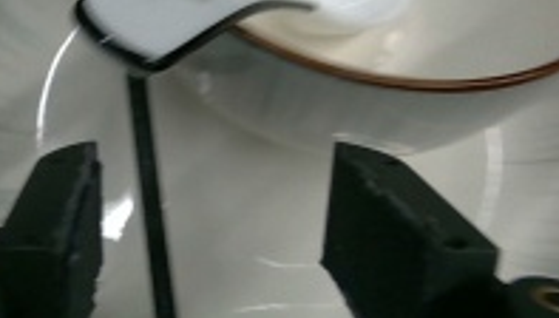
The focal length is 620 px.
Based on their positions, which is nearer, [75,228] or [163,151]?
[75,228]

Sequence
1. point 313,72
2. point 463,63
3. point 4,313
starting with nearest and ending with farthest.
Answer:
point 4,313 → point 313,72 → point 463,63

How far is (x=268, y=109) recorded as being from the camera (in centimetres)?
12.8

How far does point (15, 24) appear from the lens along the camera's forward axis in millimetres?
167

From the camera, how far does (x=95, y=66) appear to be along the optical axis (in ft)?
0.584

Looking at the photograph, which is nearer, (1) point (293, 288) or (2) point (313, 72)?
(2) point (313, 72)

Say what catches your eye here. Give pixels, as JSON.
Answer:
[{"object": "thin black chopstick", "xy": [148, 225]}]

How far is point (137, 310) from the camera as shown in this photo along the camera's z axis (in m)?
0.149

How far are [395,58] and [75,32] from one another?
0.308ft

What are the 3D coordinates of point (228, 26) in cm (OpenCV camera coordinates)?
(-0.9, -2.2, 10.2)

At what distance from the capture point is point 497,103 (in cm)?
12.4

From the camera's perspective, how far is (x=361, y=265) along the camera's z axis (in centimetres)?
9.2

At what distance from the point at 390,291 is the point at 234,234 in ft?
0.278

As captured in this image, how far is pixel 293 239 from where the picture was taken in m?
0.169

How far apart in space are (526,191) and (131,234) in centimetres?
10.7

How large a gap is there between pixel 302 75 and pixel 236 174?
0.066 m

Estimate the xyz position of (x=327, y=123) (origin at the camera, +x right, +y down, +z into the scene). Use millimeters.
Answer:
(9, -7, 126)

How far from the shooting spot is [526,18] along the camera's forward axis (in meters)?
0.162
